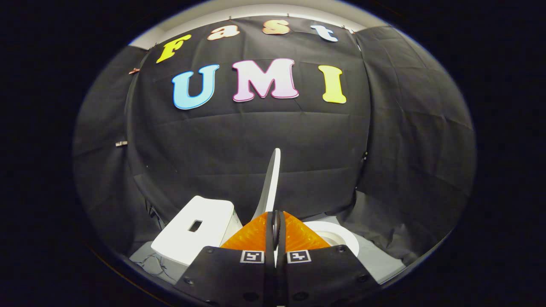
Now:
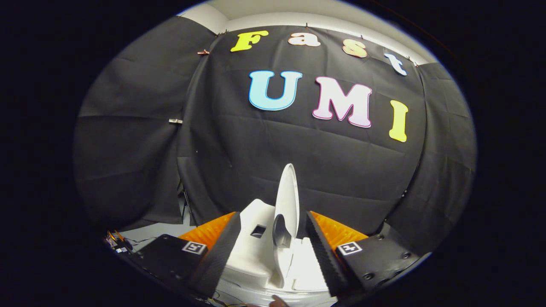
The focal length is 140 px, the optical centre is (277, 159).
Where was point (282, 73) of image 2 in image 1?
[200, 70]
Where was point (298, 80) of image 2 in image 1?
[215, 72]
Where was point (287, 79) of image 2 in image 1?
[205, 74]
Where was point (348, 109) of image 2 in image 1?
[270, 85]
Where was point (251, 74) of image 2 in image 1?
[173, 79]
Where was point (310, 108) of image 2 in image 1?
[231, 94]
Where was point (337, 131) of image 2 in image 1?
[262, 109]
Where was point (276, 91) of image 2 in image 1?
[196, 88]
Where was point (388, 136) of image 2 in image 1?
[323, 101]
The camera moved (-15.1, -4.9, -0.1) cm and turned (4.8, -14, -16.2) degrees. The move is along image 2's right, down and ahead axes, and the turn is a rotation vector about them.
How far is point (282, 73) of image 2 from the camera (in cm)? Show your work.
Match in image 1: (200, 70)
Lens distortion: too large to triangulate
Estimated depth ≈ 67.6 cm
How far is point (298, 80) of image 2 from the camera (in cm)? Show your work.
Match in image 1: (215, 72)
Lens distortion: too large to triangulate
Estimated depth ≈ 66.8 cm
